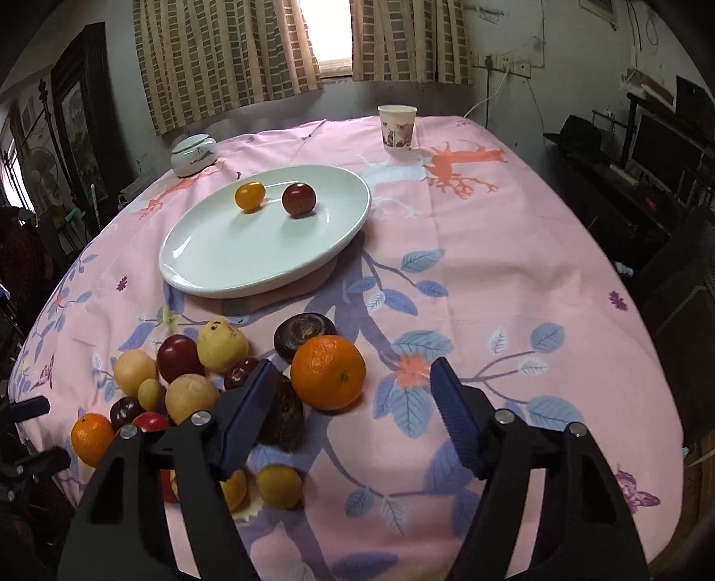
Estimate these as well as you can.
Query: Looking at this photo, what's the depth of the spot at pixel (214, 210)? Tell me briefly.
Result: About 34.6cm.
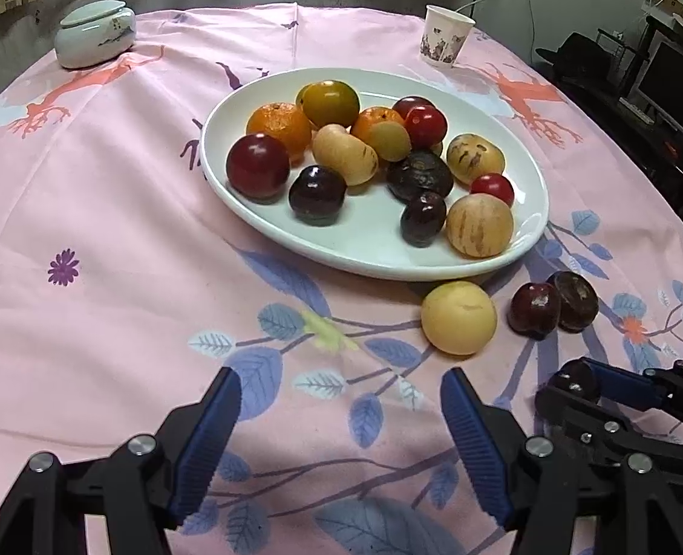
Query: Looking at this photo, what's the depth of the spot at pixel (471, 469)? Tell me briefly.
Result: About 8.8cm.
